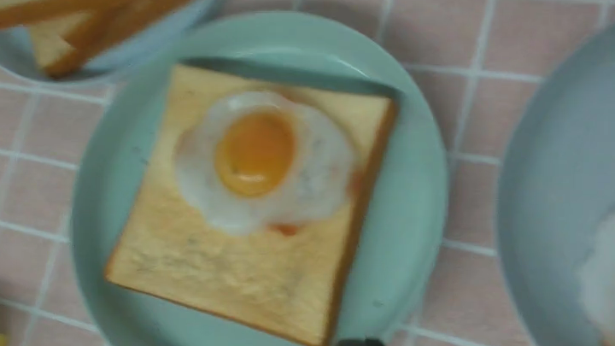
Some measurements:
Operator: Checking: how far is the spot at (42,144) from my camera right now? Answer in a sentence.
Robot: From where the picture was taken, the spot at (42,144) is about 42.7 cm away.
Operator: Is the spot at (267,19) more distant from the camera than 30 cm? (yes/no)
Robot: Yes.
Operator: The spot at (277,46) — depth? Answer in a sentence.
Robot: The spot at (277,46) has a depth from the camera of 39.0 cm.
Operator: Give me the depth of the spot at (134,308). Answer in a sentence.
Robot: Along the camera's viewing axis, the spot at (134,308) is 37.1 cm out.
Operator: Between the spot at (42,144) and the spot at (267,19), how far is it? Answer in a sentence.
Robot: The direct distance between the spot at (267,19) and the spot at (42,144) works out to 14.9 cm.
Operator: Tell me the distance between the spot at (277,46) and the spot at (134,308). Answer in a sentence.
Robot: The distance of the spot at (277,46) from the spot at (134,308) is about 14.8 cm.
